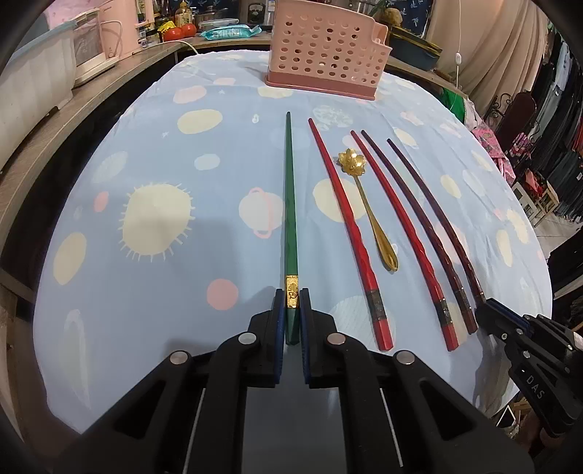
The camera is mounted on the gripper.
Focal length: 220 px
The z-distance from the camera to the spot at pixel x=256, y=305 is 0.126 m.
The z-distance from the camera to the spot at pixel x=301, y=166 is 0.190 m.
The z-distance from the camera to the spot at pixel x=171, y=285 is 0.123 m.
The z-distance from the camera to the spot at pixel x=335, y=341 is 0.071 m.
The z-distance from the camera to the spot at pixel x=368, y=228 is 0.164 m.
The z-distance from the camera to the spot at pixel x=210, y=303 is 0.122 m.
